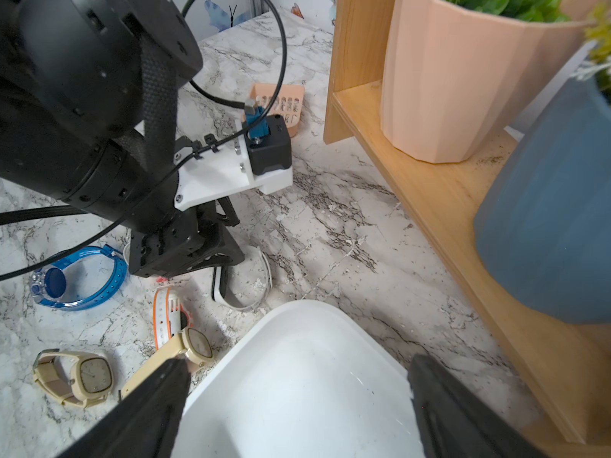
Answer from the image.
farther one between the surface at (x=315, y=79) and the surface at (x=483, y=226) - the surface at (x=315, y=79)
the surface at (x=387, y=251) or the surface at (x=496, y=208) in front - the surface at (x=496, y=208)
line length the surface at (x=63, y=112) to the surface at (x=500, y=264) - 26.4 cm
